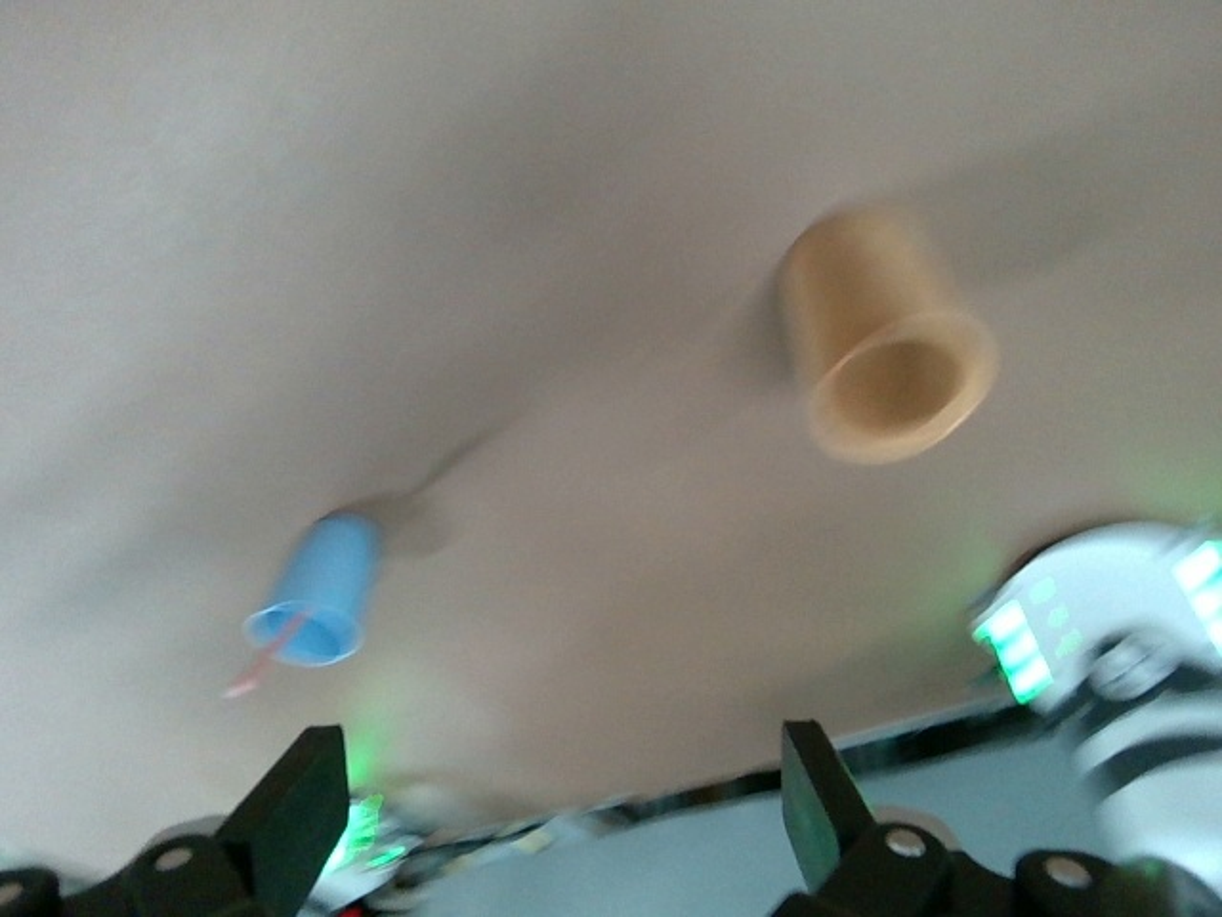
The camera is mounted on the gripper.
<question>I need the width of the blue cup at <319, 591>. Answer in cm.</question>
<answer>7.2 centimetres.</answer>
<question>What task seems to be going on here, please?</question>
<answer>Possibly robotic handling of cups</answer>
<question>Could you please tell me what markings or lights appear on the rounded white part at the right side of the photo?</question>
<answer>Glowing green light segments</answer>
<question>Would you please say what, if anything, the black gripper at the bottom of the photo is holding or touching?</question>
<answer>The gripper does not appear to be holding or touching anything.</answer>
